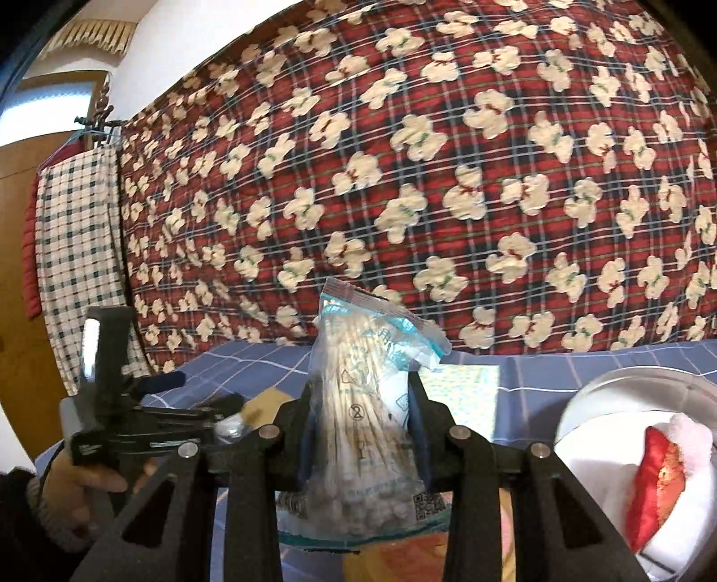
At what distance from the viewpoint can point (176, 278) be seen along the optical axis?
2.219 ft

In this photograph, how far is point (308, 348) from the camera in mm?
527

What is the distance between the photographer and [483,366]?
0.912 feet

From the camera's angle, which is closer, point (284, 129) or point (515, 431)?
point (515, 431)

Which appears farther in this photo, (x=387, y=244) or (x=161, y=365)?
(x=161, y=365)

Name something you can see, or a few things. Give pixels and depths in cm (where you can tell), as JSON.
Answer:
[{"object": "blue checked cloth", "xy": [583, 372], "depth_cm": 29.6}, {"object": "red cushion", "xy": [659, 475]}, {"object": "white container", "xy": [596, 403]}]

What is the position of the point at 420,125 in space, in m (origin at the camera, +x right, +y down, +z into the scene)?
(0.081, -0.254, 0.315)

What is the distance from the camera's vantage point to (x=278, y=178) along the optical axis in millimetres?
417

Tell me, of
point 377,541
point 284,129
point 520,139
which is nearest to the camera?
point 377,541

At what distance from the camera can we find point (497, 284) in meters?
0.37

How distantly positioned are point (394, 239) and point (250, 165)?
0.30m

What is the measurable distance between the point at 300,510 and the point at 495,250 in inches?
14.88

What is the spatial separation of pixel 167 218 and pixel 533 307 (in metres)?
0.81

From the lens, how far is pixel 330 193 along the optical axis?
15.53 inches

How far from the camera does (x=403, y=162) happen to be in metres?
0.34

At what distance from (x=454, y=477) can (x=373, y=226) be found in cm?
36.9

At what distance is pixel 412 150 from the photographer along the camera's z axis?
332mm

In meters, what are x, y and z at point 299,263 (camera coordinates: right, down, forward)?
(-0.108, -0.077, 0.461)
